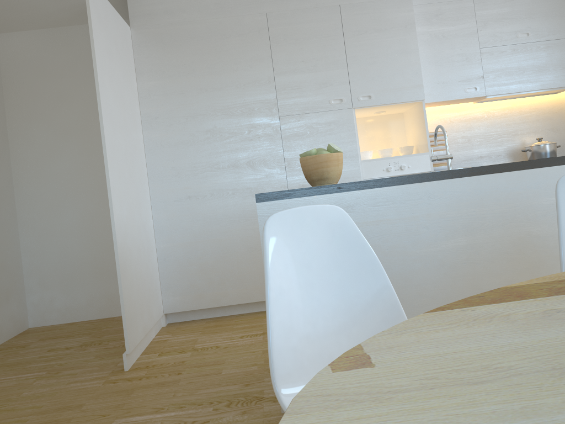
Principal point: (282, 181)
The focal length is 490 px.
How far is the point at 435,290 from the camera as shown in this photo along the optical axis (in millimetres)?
2134

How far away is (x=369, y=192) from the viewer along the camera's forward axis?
214cm

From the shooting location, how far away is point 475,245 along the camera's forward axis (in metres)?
2.14

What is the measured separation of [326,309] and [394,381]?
0.69 metres

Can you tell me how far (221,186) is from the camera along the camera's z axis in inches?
154

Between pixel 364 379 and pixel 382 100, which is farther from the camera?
pixel 382 100

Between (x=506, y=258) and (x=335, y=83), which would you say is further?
(x=335, y=83)

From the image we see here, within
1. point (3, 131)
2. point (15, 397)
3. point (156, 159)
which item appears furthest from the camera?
point (3, 131)

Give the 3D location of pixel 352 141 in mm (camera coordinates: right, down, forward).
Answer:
(570, -320, 3954)

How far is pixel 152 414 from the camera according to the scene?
2.25 meters

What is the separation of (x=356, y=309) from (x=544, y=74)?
12.6ft

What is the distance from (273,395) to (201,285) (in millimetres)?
1706

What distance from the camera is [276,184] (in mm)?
3926

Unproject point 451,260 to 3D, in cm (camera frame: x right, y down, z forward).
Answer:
(74, 35, 214)

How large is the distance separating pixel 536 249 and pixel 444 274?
42cm

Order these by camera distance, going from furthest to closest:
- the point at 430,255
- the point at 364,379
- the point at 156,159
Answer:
the point at 156,159 > the point at 430,255 > the point at 364,379

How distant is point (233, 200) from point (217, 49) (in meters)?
1.22

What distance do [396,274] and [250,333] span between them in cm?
159

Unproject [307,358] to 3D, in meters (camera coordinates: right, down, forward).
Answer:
(0.06, 0.41, 1.12)

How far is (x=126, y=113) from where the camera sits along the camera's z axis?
11.4ft

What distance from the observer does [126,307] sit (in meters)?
2.95

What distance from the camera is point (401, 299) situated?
2.13 meters

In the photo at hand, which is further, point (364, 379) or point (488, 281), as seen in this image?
point (488, 281)
